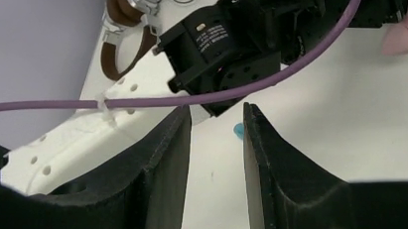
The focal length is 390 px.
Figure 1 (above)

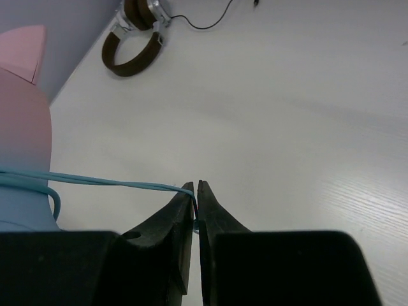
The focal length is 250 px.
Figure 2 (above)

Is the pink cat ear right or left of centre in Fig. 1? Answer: right
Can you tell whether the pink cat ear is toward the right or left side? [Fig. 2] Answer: left
